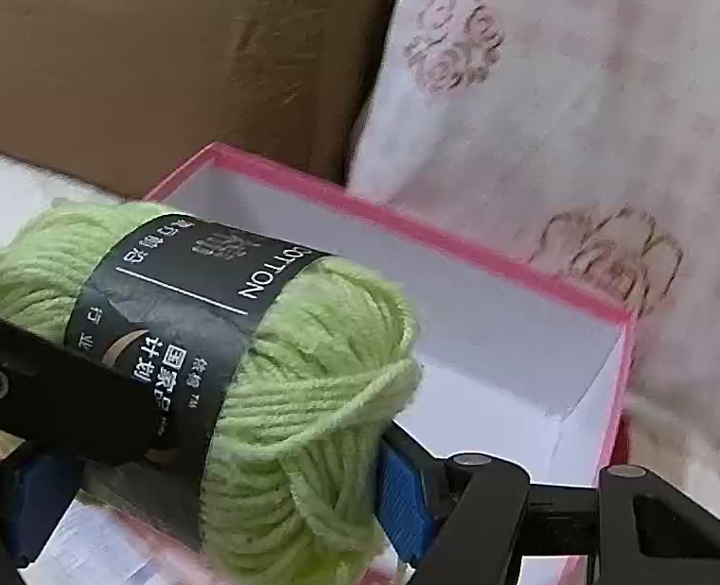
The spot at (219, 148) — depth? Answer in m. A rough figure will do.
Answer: approximately 0.43 meters
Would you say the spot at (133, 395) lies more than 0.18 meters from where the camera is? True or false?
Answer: false
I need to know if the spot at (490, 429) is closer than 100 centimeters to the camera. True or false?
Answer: true
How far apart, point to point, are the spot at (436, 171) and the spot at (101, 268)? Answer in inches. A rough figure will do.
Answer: approximately 14 inches
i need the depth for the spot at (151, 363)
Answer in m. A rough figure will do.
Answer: approximately 0.11 meters
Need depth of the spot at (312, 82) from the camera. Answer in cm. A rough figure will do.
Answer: approximately 46 centimeters
